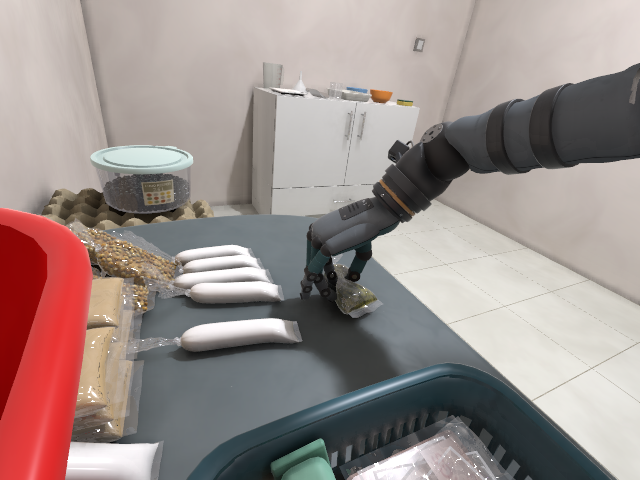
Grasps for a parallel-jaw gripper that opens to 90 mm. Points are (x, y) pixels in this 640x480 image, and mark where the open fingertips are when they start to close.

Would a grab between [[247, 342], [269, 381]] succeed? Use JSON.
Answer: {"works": false, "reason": "finger_hits_object"}

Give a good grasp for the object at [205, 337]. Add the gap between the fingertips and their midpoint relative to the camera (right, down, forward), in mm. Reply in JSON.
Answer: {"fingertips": [[216, 322], [228, 363]], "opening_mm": 63, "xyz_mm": [-108, 112, 351]}

